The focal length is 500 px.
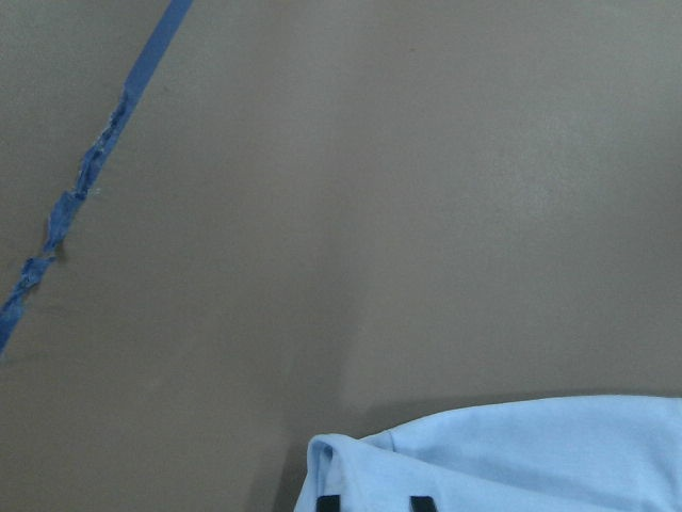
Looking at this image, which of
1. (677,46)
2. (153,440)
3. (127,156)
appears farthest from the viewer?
(677,46)

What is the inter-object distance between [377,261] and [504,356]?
7.5 centimetres

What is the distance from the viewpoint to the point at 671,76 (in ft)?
0.969

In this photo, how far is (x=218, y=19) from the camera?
0.256 m

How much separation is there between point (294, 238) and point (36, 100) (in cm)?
13.6

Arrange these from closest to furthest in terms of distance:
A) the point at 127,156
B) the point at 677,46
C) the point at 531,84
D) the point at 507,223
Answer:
the point at 127,156 → the point at 507,223 → the point at 531,84 → the point at 677,46

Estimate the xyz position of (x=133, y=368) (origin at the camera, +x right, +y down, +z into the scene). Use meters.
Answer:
(-0.087, 0.046, 0.207)

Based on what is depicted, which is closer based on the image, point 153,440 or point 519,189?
point 153,440

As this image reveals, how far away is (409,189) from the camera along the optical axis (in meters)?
0.249

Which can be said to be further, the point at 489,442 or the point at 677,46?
the point at 677,46

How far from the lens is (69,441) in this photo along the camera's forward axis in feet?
0.645

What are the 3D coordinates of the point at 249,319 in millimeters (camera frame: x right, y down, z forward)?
(-41, 27, 220)

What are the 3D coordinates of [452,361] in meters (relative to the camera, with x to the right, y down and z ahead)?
(0.051, 0.047, 0.229)

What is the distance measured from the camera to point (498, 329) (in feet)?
0.778

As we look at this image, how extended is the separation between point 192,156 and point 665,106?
0.882 feet

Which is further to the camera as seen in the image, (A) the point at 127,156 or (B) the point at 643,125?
(B) the point at 643,125

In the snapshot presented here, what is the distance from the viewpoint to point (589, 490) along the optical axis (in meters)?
0.222

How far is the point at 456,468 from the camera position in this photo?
0.216 m

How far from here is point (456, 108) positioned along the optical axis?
26.6 centimetres

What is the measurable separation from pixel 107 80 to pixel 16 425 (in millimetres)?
158

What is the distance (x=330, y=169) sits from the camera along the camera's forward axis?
0.803ft

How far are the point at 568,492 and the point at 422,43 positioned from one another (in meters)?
0.236

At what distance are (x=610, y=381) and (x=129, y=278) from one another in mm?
229
